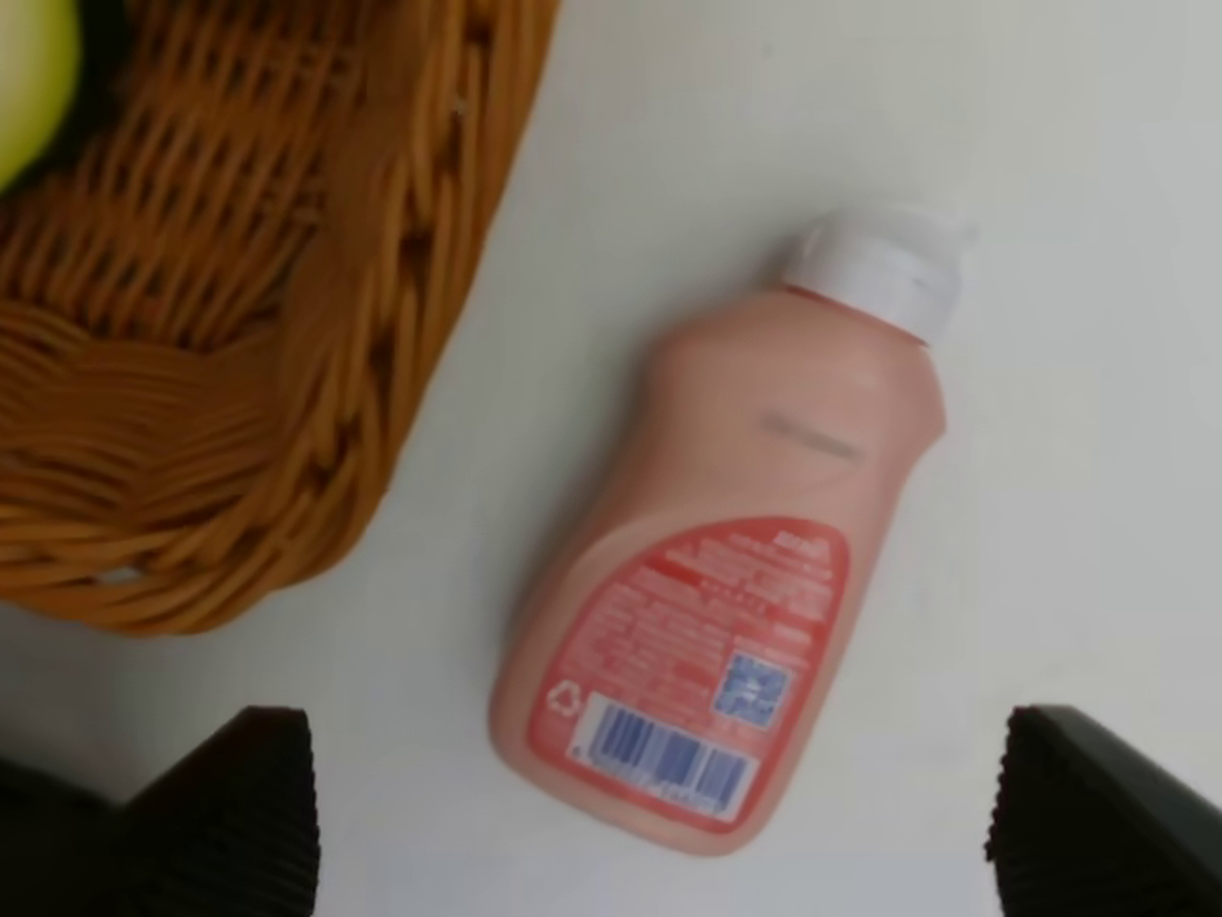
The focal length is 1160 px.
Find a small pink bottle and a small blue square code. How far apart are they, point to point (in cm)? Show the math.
Small pink bottle: pixel (736, 575), depth: about 18.0 cm
Small blue square code: pixel (749, 681), depth: about 18.2 cm
Gap across the image: about 1.7 cm
Depth gap = 18.2 - 18.0 = 0.2 cm
Straight-line distance = sqrt(gap across the image^2 + depth gap^2) = sqrt(1.7^2 + 0.2^2) = 1.7 cm
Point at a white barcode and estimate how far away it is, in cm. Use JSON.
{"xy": [667, 751], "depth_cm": 18.3}
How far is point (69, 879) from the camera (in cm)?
8.6
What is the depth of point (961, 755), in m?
0.215
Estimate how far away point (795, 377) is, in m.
0.175
